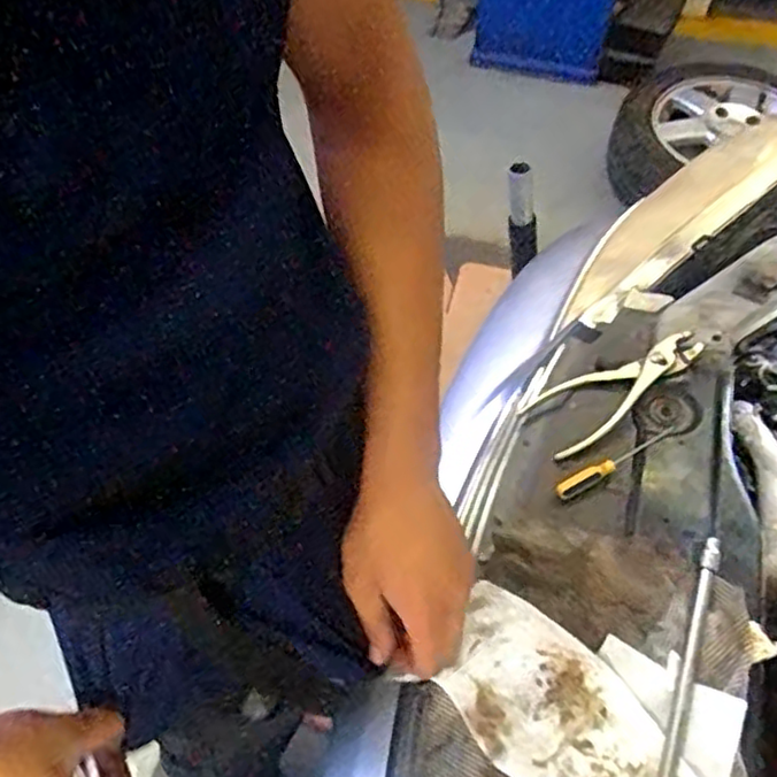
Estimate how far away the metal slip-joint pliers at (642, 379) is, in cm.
75.5
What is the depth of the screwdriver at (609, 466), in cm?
72.2
